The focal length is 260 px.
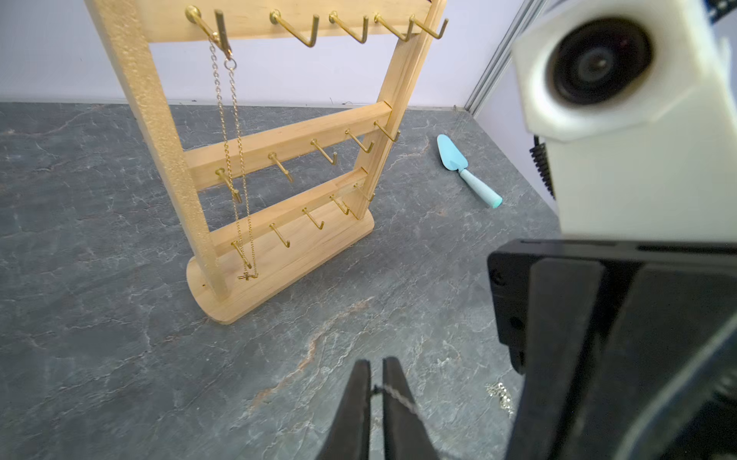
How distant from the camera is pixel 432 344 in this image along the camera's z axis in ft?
1.12

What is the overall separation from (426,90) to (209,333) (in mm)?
696

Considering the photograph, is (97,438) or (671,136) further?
(97,438)

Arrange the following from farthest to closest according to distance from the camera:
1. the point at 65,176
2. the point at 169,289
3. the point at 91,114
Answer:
1. the point at 91,114
2. the point at 65,176
3. the point at 169,289

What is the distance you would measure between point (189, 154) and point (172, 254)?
0.653ft

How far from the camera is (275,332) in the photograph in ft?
0.97

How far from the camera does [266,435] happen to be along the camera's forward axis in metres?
0.24

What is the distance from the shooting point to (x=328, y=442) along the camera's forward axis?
0.06 metres

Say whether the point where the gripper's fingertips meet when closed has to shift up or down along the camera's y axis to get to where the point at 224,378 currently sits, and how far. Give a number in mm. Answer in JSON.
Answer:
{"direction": "down", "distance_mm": 93}

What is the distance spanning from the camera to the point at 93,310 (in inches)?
10.22

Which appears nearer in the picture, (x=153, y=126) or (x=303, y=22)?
(x=153, y=126)

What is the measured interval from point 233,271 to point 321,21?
261mm

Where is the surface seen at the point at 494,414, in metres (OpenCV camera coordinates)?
(0.150, 0.215, 0.316)

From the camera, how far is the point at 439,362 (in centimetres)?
33.2

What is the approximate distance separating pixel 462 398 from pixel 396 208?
27.7cm

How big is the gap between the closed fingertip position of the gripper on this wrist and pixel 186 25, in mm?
164

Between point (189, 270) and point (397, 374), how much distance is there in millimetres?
305

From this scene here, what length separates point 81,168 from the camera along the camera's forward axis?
1.100 feet

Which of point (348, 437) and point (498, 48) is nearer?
point (348, 437)

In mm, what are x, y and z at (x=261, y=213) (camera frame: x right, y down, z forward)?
(-114, -13, 268)

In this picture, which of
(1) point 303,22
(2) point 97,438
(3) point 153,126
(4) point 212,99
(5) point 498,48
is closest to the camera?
(3) point 153,126

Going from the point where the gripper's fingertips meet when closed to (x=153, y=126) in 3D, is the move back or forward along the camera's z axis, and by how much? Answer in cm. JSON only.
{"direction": "forward", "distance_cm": 3.7}

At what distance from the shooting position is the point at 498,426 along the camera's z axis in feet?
1.01

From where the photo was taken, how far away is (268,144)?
0.20 meters

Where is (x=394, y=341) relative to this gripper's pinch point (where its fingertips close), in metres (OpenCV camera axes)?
(0.029, 0.087, 0.235)

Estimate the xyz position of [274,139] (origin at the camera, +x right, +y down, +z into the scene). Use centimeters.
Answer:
(-7.6, -6.5, 20.4)

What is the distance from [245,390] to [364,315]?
0.15 m
